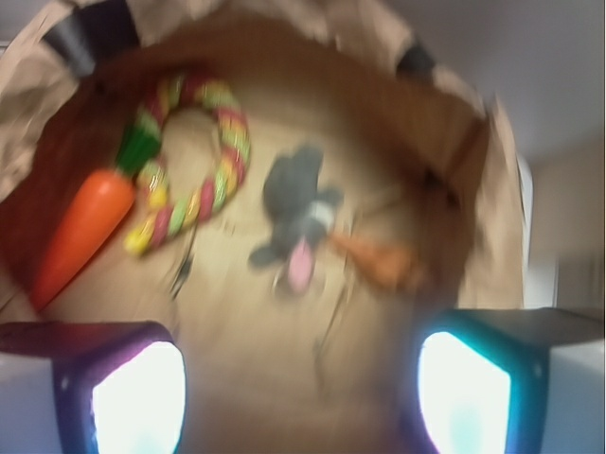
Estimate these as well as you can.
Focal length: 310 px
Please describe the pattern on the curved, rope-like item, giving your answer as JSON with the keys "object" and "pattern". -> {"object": "curved rope-like item", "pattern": "multicolored stripes"}
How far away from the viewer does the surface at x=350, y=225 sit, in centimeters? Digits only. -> 22
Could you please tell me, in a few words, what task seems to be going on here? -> Picking items from a paper bag
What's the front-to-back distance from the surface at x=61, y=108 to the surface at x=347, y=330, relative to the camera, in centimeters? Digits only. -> 8
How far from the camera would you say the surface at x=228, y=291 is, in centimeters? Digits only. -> 20
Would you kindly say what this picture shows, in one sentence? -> A gripper is held over an open brown paper bag containing a gray toy animal, an orange carrot-shaped item, a striped curved rope-like item and a smaller orange-brown object.
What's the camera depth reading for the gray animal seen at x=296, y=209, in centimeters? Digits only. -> 19
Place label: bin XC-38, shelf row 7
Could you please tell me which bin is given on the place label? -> XC-38
